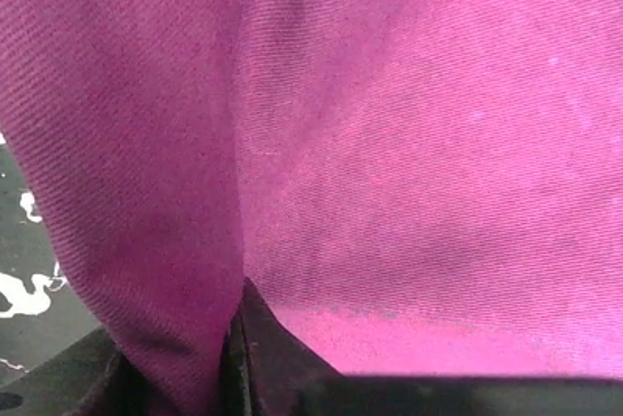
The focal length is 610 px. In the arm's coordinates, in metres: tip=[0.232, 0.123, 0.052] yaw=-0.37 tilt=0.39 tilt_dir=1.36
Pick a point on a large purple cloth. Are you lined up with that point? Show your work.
Large purple cloth: pixel (399, 80)
Spot straight below the gripper: (192, 286)
Offset right in the image ≈ 0.052 m
Offset up in the image ≈ 0.042 m
Image right, in the arm's axes = (cos(yaw), sin(yaw)) = (cos(-0.37), sin(-0.37)) = (0.932, -0.362)
Image up, in the arm's axes = (-sin(yaw), cos(yaw)) = (0.362, 0.932)
Move = offset right · image right + offset up · image up = 0.052 · (0.932, -0.362) + 0.042 · (0.362, 0.932) = (0.064, 0.020) m
New position = tip + move = (0.232, 0.123) + (0.064, 0.020) = (0.296, 0.143) m
Distance to move = √(0.064² + 0.020²) = 0.067 m
Lined up (within 0.02 m)? 0.067 ≥ 0.02, so no
